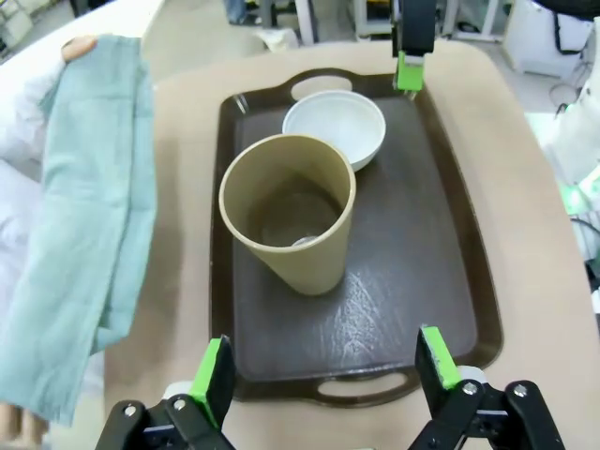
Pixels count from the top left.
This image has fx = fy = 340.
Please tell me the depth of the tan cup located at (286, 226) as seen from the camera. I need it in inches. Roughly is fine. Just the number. 15
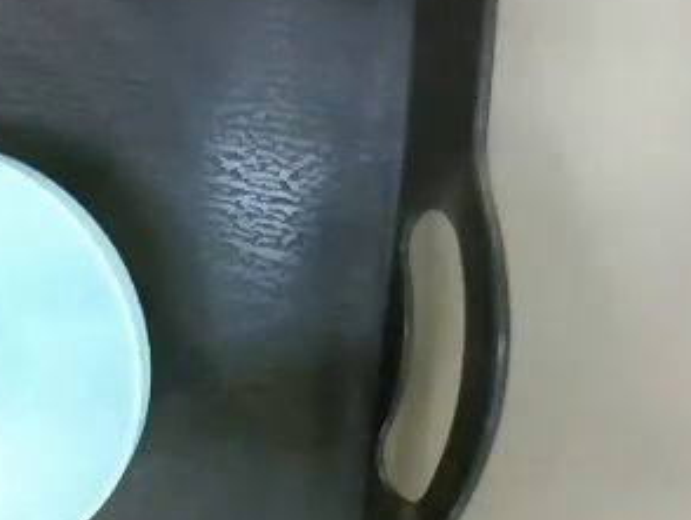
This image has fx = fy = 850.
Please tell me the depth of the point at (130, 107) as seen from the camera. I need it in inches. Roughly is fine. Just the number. 10
